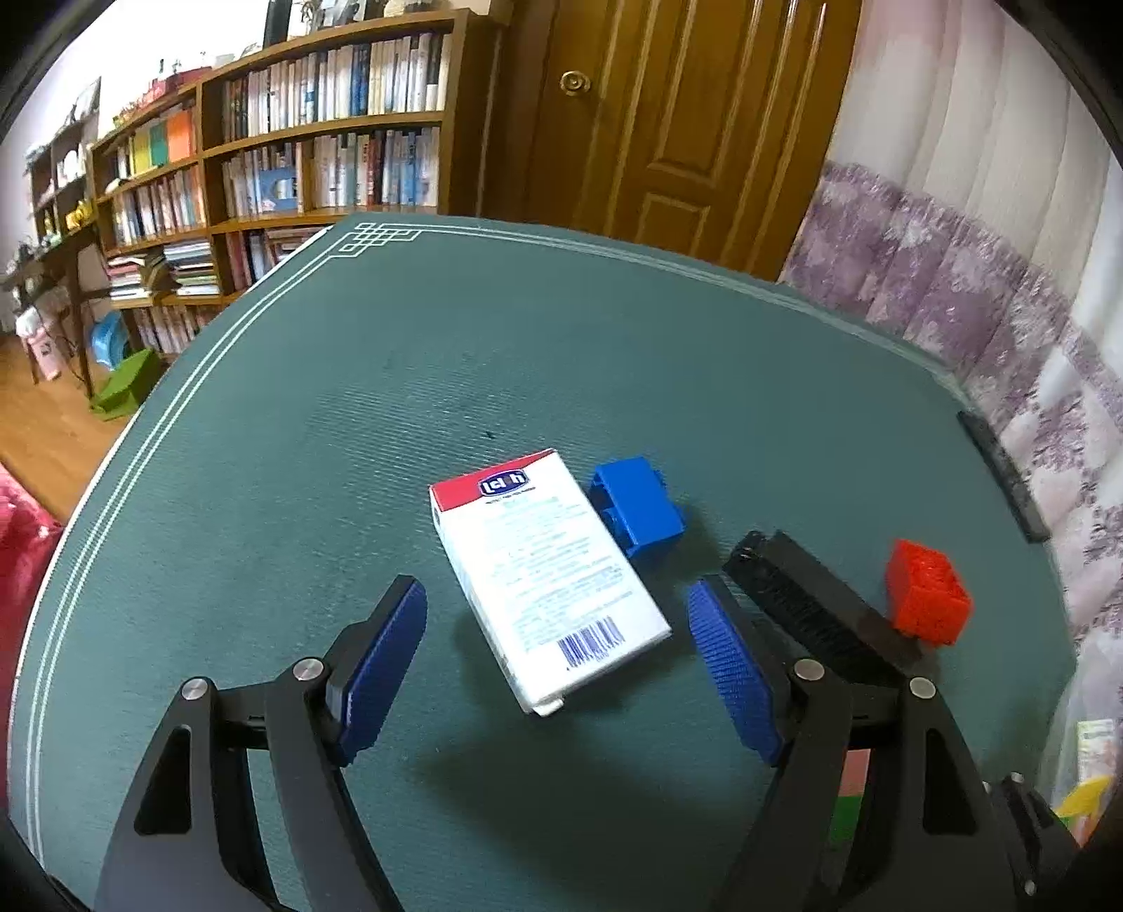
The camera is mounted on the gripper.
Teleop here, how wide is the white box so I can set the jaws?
Best guess: 4.7 cm.
